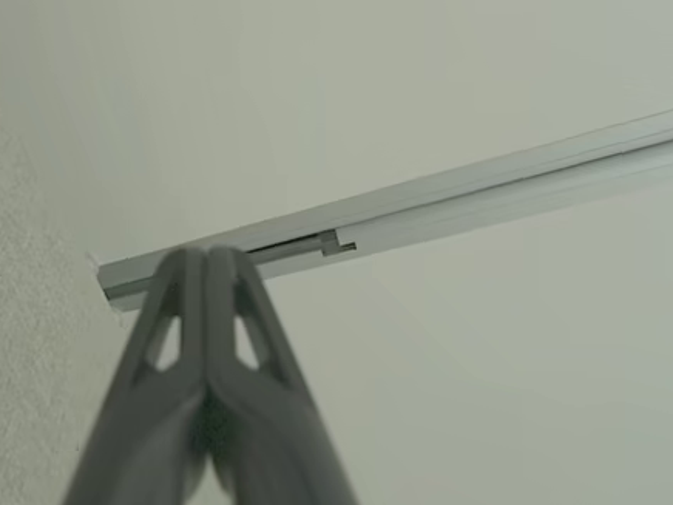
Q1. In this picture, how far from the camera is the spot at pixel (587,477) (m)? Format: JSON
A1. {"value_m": 0.890}

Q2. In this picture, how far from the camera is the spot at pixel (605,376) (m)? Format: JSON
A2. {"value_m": 0.833}

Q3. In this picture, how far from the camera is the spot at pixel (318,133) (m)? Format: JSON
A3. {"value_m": 0.705}

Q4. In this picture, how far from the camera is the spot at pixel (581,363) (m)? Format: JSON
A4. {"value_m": 0.826}

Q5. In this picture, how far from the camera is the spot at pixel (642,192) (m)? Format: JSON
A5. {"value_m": 0.747}

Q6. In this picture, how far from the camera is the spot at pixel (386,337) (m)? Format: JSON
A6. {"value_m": 0.808}

